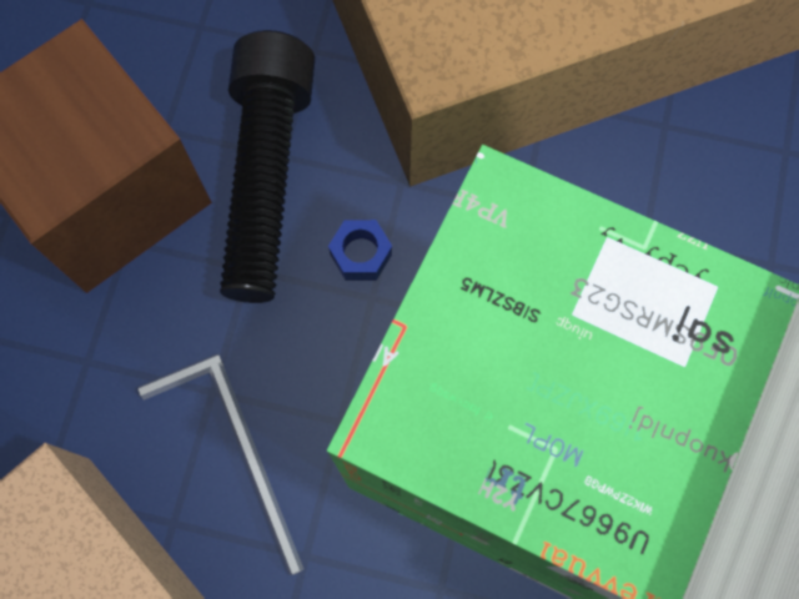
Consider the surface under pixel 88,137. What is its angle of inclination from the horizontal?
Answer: 0 deg
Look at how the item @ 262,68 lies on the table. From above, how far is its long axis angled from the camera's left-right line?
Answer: 86 deg
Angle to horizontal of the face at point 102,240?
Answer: 90 deg
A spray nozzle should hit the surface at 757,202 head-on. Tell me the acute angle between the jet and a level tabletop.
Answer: 90 deg
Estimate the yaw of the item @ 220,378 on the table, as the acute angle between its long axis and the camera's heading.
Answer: 24 deg
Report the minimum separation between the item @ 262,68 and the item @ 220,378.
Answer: 1.6 cm
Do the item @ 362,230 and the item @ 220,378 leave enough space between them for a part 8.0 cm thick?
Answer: no
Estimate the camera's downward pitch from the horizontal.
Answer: 74 deg
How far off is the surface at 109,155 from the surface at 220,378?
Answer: 6.9 cm
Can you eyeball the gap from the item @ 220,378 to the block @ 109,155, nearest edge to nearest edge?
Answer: 3.3 cm
